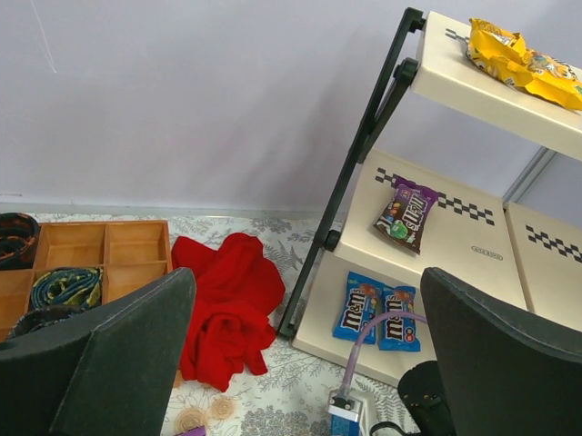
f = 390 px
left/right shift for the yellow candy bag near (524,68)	right by 18.1 centimetres
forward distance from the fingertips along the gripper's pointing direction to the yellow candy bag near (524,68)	23.4 centimetres
